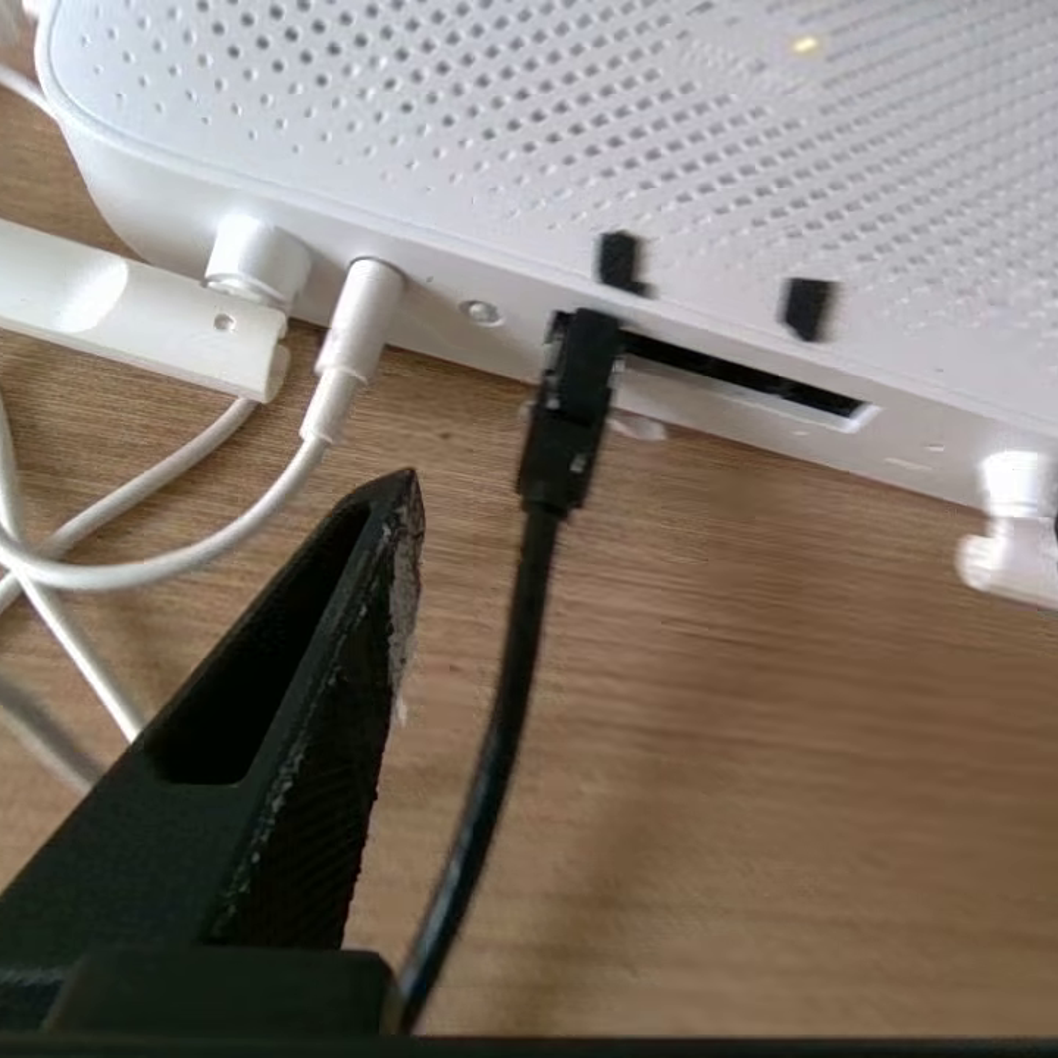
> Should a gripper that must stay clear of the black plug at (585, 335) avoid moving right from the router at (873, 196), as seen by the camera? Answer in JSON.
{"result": "no"}
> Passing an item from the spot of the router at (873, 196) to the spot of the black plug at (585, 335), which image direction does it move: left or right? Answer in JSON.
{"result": "left"}
